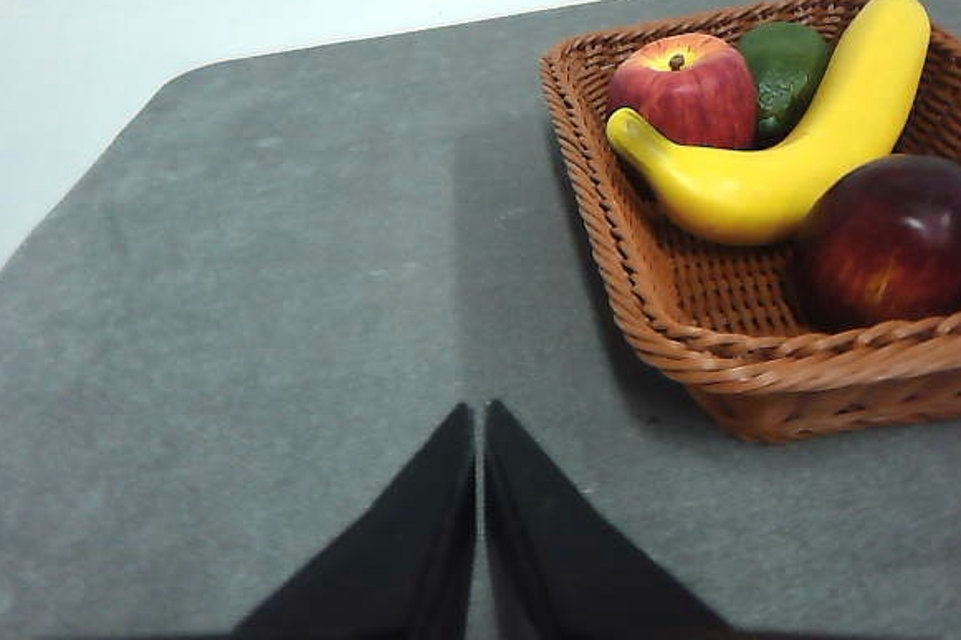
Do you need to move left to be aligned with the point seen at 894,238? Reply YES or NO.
NO
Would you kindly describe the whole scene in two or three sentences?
A brown woven basket holding several pieces of fruit sits on a grey surface, towards the upper right of the view. Inside it are a yellow banana, a red apple with some yellow near its stem, a dark green item and a shiny dark red round fruit. The black tips of a gripper point in from the bottom, and the rest of the grey surface is mostly bare.
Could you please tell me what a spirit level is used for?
A spirit level is used to check whether a surface is perfectly horizontal or vertical.
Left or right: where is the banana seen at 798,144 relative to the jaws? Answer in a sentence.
The answer is right.
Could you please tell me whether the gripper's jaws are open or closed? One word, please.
Closed
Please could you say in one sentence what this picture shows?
The picture shows a woven basket of fruit on a grey surface, with a black gripper reaching in from below.
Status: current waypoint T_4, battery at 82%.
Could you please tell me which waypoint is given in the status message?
The current waypoint is T_4.
